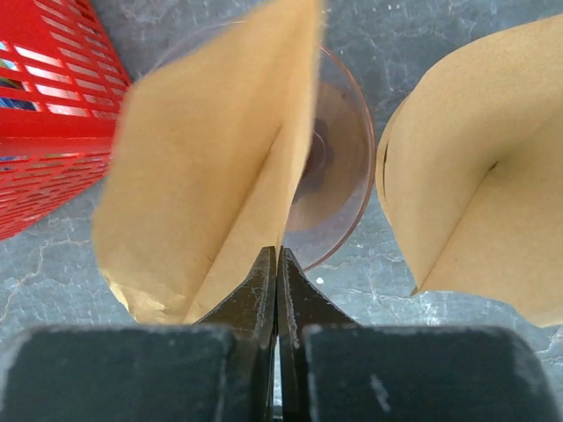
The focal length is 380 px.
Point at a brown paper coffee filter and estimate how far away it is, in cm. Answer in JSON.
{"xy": [517, 195], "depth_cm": 18.1}
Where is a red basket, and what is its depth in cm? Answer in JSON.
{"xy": [15, 160], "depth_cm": 24.7}
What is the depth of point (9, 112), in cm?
22.2
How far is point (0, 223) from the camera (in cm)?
37.8
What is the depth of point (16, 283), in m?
0.50
